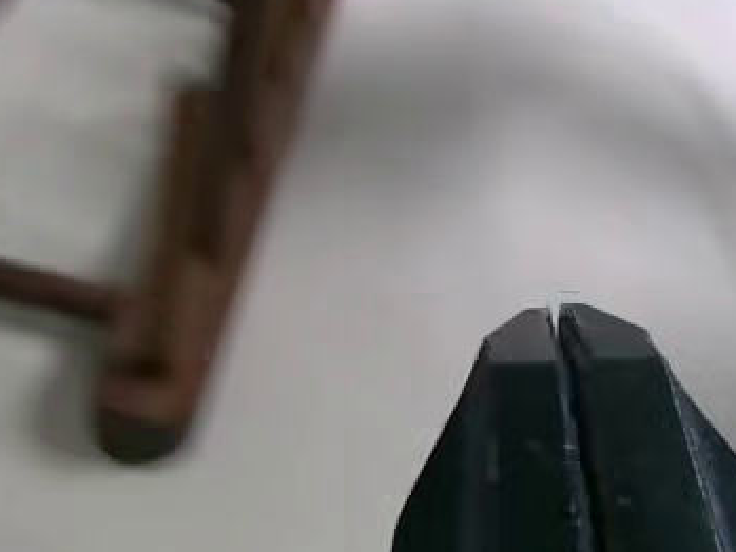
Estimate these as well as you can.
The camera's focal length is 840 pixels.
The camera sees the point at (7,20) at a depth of 0.274 metres.
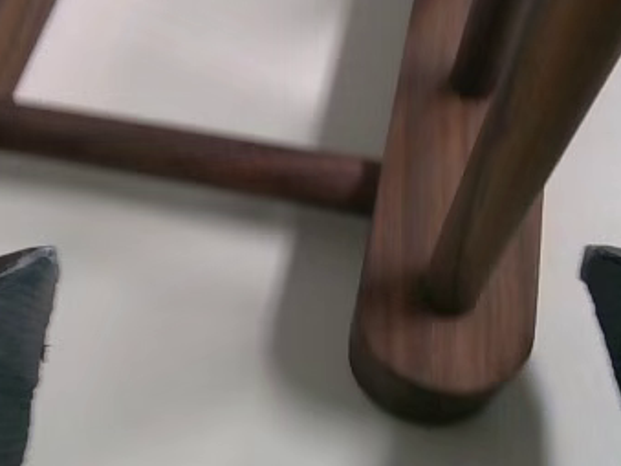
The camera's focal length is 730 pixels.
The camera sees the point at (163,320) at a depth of 0.111 metres.
